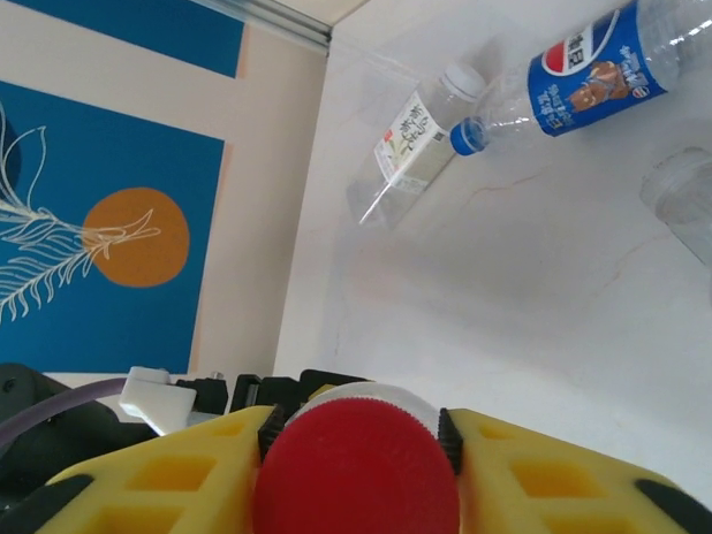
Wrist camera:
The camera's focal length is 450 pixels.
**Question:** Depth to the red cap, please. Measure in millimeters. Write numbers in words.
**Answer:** sixty-eight millimetres

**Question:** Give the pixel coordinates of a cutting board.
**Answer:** not in the image

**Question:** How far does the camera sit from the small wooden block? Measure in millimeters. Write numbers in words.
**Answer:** can't see any small wooden block

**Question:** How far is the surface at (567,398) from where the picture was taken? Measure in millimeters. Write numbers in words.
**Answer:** three hundred twenty millimetres

